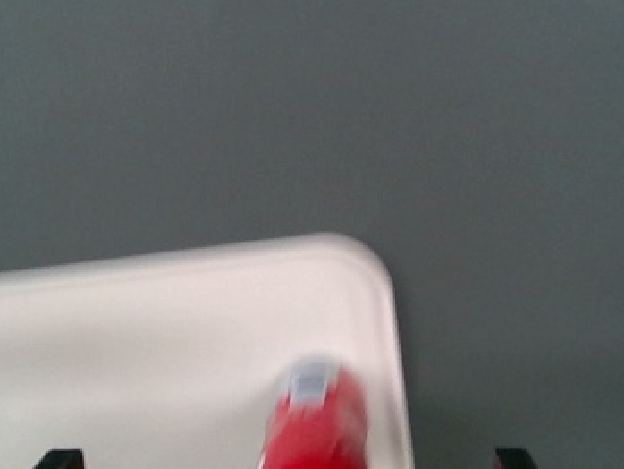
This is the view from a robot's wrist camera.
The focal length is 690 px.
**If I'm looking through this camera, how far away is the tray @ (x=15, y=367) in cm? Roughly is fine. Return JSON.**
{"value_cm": 38}

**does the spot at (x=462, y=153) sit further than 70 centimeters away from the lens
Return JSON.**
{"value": false}

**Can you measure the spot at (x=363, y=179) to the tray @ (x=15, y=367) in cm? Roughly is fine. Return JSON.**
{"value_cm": 22}

